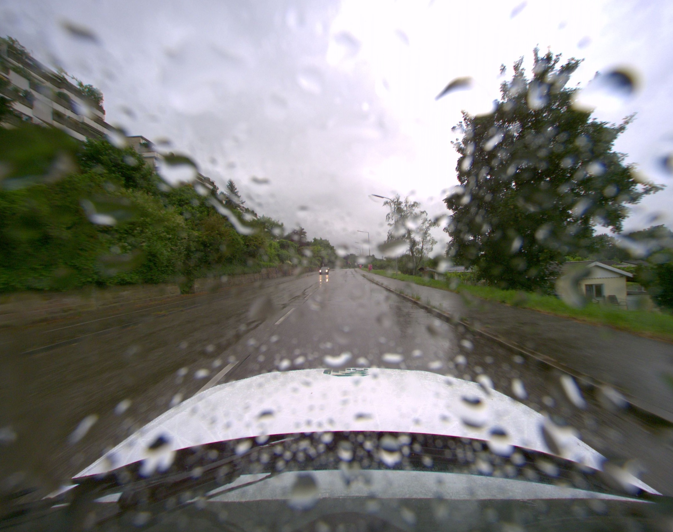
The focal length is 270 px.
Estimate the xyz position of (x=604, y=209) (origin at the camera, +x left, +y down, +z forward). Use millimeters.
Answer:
(-12171, -2526, 12186)

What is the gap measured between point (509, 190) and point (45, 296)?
60.3 ft

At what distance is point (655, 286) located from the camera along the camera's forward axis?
11.7 m

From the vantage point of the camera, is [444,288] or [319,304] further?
[444,288]

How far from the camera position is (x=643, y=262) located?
1189 centimetres

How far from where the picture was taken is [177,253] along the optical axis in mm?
14964

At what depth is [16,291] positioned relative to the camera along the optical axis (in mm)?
7902

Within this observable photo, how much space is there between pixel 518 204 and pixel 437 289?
531 centimetres

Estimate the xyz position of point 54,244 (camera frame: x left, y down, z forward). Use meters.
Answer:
(9.48, -0.71, 9.43)

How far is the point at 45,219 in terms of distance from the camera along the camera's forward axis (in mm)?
8631

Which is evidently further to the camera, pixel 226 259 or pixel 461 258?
pixel 226 259

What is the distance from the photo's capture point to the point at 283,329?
6.78 metres

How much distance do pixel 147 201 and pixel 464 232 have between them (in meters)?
20.1

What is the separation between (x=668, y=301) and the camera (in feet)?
37.3

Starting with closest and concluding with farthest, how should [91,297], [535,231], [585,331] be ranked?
[585,331], [91,297], [535,231]

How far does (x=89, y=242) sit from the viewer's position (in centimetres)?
1041

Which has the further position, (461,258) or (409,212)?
(409,212)

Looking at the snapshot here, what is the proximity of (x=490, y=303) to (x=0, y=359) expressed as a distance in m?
11.8

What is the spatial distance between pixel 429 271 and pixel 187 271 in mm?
31572

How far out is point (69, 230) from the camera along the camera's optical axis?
9656 mm

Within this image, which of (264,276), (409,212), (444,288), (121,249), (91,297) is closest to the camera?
(91,297)

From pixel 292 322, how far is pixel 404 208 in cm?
4350

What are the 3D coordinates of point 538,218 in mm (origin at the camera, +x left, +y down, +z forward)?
(-9465, -2187, 12663)
